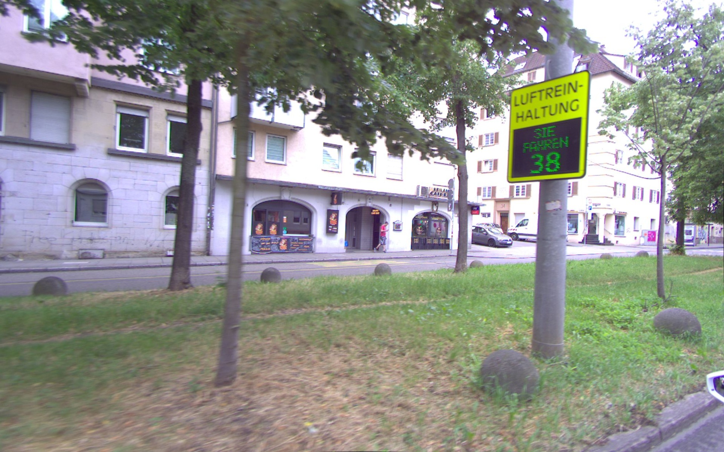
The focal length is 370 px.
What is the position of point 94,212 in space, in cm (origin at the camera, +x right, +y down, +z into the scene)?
(-1319, -78, 1809)

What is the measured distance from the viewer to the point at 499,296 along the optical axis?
6476mm

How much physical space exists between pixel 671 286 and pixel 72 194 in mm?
19396

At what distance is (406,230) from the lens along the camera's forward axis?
22551 mm

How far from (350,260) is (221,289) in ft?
29.6

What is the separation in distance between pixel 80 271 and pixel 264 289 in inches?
312

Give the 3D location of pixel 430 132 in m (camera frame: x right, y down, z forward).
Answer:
(0.63, -0.89, 3.55)

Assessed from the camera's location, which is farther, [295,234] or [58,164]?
[295,234]

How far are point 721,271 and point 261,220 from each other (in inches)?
684

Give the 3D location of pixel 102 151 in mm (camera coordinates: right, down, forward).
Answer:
(-10324, -2925, 14622)

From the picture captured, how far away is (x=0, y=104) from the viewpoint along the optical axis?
1331 centimetres

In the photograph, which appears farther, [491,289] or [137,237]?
[137,237]

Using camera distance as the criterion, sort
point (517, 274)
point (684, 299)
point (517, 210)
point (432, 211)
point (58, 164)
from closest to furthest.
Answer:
point (684, 299) < point (517, 274) < point (58, 164) < point (432, 211) < point (517, 210)

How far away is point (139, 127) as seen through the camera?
19.2m

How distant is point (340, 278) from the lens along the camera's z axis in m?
8.48

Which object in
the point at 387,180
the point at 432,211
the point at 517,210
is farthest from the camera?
the point at 517,210

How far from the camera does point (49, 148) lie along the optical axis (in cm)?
1381

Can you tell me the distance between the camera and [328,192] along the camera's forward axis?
775 inches

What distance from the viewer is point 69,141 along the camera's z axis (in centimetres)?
1403

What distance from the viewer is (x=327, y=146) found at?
20085mm

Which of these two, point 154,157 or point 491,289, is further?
point 154,157

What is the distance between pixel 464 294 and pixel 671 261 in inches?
437

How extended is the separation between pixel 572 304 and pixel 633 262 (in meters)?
7.80
